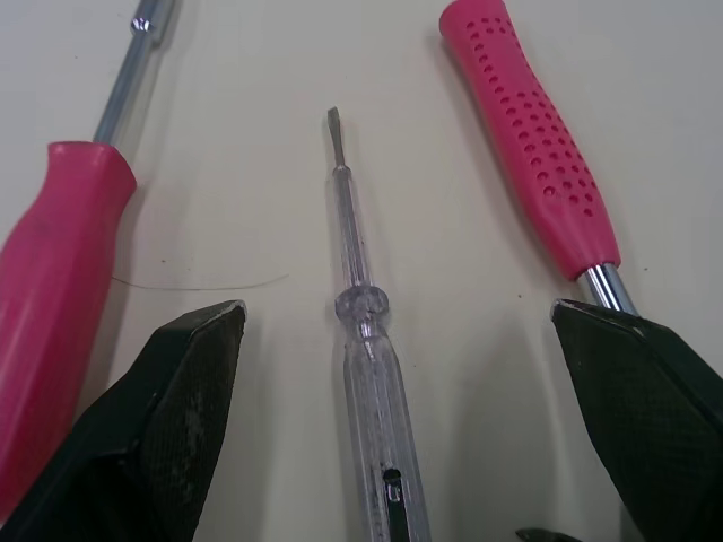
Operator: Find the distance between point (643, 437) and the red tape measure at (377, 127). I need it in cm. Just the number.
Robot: Not found.
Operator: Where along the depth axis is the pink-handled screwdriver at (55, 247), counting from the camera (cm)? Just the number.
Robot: 10.1
